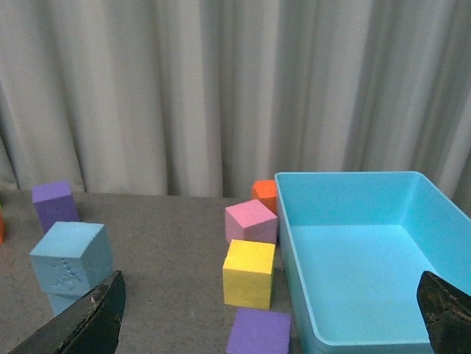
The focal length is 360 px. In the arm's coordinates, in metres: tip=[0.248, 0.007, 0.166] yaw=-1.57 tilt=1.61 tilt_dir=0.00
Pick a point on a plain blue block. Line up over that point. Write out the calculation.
Plain blue block: at (72, 259)
Spot straight below the gripper: below the image
Gap right in the image ≈ -0.183 m
Gap up in the image ≈ 0.220 m
Image right, in the arm's axes = (cos(yaw), sin(yaw)) = (cos(-1.57), sin(-1.57)) = (0.001, -1.000)
Image up, in the arm's axes = (-sin(yaw), cos(yaw)) = (1.000, 0.001)
Move = gap right * image right + gap up * image up = -0.183 * (0.001, -1.000) + 0.220 * (1.000, 0.001) = (0.220, 0.183) m
New position = tip + move = (0.248, 0.007) + (0.220, 0.183) = (0.468, 0.190) m
Distance to move = sqrt(0.220^2 + 0.183^2) = 0.286 m
Lined up to begin with (within 0.02 m)? 0.286 >= 0.02, so no
